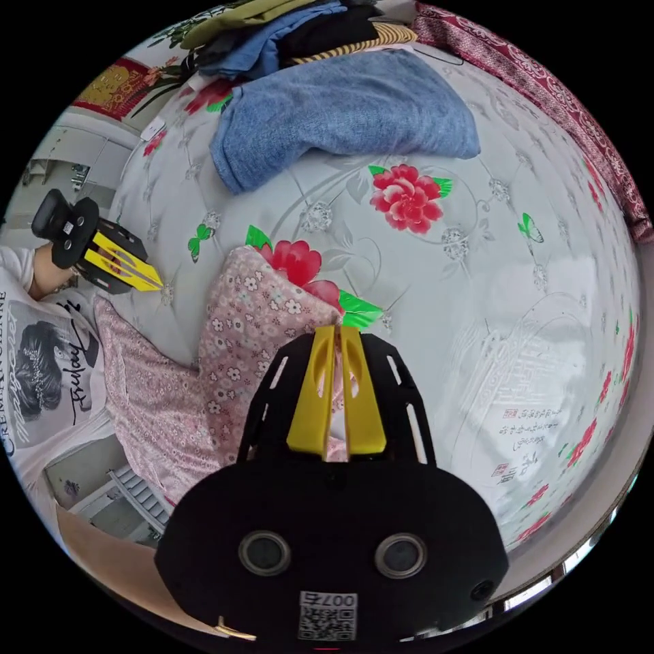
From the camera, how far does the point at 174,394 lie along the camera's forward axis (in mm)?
177

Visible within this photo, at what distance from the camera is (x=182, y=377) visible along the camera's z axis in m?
0.18

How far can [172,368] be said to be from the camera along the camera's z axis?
0.585ft

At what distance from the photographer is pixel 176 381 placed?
17.6cm
